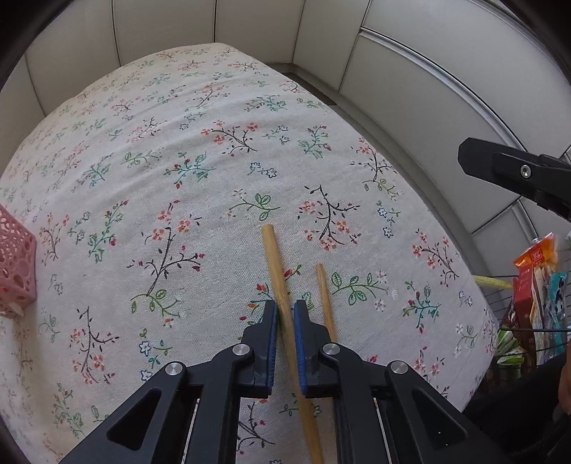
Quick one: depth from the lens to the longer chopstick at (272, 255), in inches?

5.6 inches

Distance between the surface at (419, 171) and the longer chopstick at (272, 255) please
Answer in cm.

72.9 centimeters

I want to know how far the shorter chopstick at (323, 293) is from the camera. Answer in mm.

137 millimeters

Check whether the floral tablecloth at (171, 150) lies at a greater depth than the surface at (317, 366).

yes

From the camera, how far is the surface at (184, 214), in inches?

5.7 inches

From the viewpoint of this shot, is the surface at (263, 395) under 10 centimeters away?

yes

